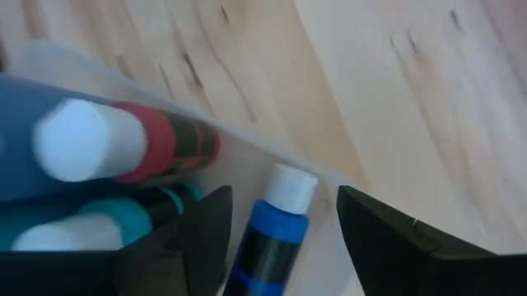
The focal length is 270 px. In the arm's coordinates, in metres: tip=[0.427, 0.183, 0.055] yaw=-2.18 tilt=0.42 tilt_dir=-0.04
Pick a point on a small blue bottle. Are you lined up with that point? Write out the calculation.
Small blue bottle: pixel (278, 221)
Spot straight below the gripper: (301, 183)
Error right in the picture ≈ -0.011 m
Error up in the picture ≈ -0.019 m
Picture right, in the arm's axes = (cos(yaw), sin(yaw)) = (cos(-2.18), sin(-2.18)) = (-0.572, -0.820)
Picture up, in the arm's axes = (-sin(yaw), cos(yaw)) = (0.820, -0.572)
Move = error right × picture right + error up × picture up = -0.011 × (-0.572, -0.820) + (-0.019) × (0.820, -0.572) = (-0.009, 0.020) m
Goal = tip + move = (0.427, 0.183) + (-0.009, 0.020) = (0.418, 0.203) m
Length of the move = √((-0.009)² + 0.020²) = 0.022 m
Lined up (within 0.02 m)? 0.022 ≥ 0.02, so no
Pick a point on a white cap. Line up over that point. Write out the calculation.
White cap: pixel (90, 141)
Spot straight below the gripper: (301, 183)
Error right in the picture ≈ -0.058 m
Error up in the picture ≈ 0.023 m
Picture right, in the arm's axes = (cos(yaw), sin(yaw)) = (cos(-2.18), sin(-2.18)) = (-0.572, -0.820)
Picture up, in the arm's axes = (-sin(yaw), cos(yaw)) = (0.820, -0.572)
Move = error right × picture right + error up × picture up = -0.058 × (-0.572, -0.820) + 0.023 × (0.820, -0.572) = (0.052, 0.034) m
Goal = tip + move = (0.427, 0.183) + (0.052, 0.034) = (0.479, 0.217) m
Length of the move = √(0.052² + 0.034²) = 0.062 m
Lined up before moving (within 0.02 m)? 0.062 ≥ 0.02, so no
